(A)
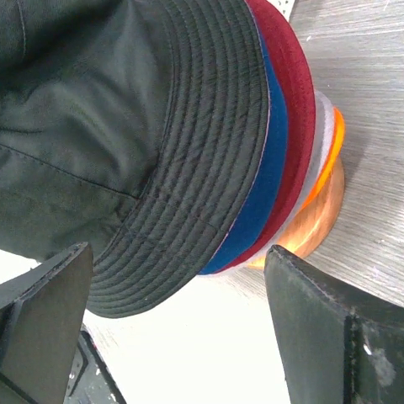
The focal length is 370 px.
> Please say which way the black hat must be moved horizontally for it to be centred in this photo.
Right.
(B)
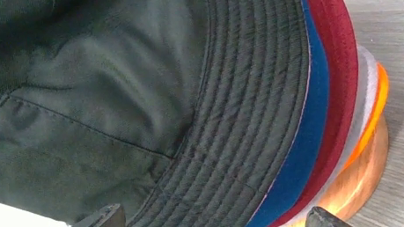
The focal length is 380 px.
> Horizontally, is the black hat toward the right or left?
Left.
